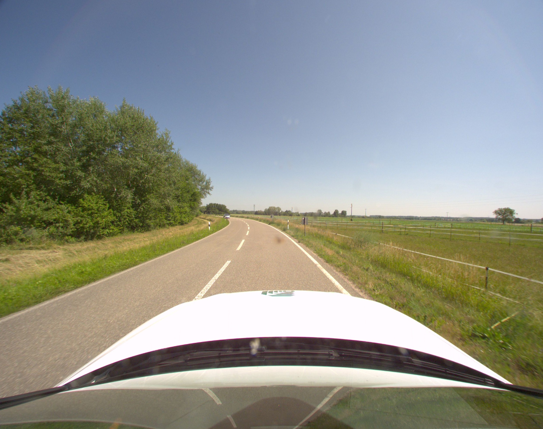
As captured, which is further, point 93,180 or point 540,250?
point 540,250

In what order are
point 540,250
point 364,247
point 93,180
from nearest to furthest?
point 364,247, point 93,180, point 540,250

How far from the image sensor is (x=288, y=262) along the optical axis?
6.47 meters

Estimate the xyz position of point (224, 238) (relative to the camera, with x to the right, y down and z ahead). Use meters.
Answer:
(-3.39, 1.66, 13.59)

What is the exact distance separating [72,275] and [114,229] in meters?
17.0

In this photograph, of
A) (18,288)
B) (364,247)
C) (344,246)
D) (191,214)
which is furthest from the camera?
(191,214)

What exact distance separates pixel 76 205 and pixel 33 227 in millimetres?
2842

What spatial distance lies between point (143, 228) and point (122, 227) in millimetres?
3185

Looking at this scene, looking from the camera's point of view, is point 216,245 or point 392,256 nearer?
point 392,256

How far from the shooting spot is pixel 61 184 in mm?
14267

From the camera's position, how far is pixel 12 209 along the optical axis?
1184cm

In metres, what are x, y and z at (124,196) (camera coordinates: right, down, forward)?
(-13.63, -1.49, 18.33)

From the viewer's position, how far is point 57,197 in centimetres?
1442

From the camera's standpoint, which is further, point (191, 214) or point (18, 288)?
point (191, 214)

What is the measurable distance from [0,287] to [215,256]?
16.7 ft

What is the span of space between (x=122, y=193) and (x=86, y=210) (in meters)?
3.49

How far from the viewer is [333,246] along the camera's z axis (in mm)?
9417

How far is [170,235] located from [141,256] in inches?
265

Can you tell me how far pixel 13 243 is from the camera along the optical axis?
1241 cm

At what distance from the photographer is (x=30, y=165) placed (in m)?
13.6

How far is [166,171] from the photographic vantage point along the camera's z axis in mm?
25250

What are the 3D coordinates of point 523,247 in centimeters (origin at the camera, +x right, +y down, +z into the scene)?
(2478, 332, 2029)

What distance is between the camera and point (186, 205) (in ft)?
129
